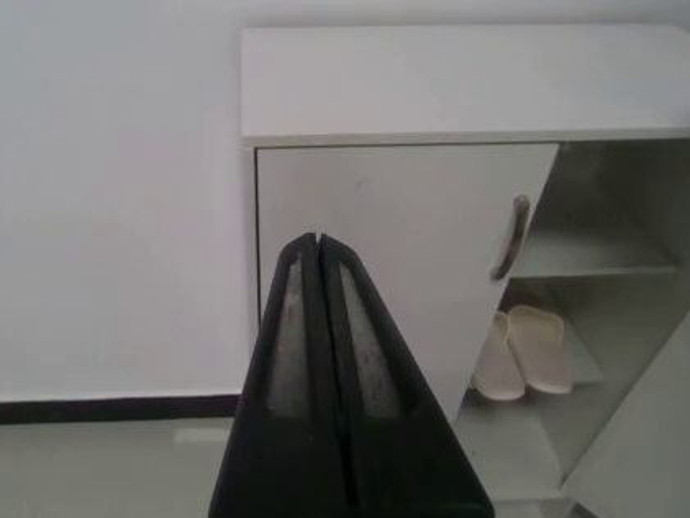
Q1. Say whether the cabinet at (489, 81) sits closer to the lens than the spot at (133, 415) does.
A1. yes

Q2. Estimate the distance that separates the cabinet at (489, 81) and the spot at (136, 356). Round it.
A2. about 27 in

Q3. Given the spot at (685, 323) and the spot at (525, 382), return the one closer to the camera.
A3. the spot at (685, 323)

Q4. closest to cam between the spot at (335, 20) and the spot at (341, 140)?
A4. the spot at (341, 140)

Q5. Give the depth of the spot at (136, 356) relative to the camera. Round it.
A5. about 34 in

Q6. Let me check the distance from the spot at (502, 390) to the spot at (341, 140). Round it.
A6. about 18 in

